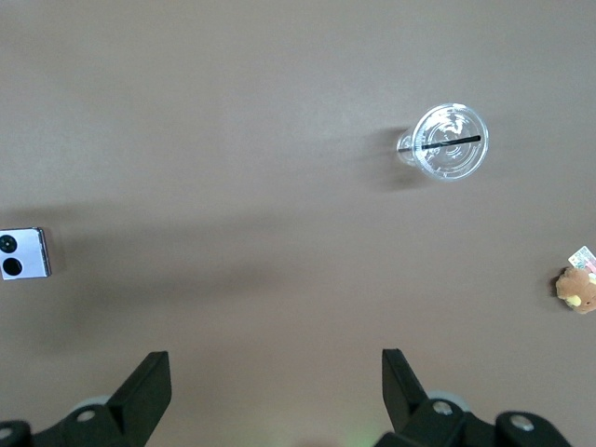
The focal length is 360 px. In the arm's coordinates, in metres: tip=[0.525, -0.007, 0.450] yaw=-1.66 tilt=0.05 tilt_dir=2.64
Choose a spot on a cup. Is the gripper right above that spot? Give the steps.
Cup: at (445, 144)
Going straight down, the gripper lands at: (296, 218)
Offset right in the picture ~ 0.195 m
Offset up in the picture ~ 0.112 m
Picture right, in the arm's axes = (cos(yaw), sin(yaw)) = (cos(-1.66), sin(-1.66)) = (-0.089, -0.996)
Picture up, in the arm's axes = (-sin(yaw), cos(yaw)) = (0.996, -0.089)
Move = offset right * picture right + offset up * picture up = 0.195 * (-0.089, -0.996) + 0.112 * (0.996, -0.089) = (0.094, -0.204) m
New position = tip + move = (0.525, -0.007) + (0.094, -0.204) = (0.619, -0.211) m
Length of the move = sqrt(0.094**2 + (-0.204)**2) = 0.225 m
Lined up (within 0.02 m)? 0.225 >= 0.02, so no
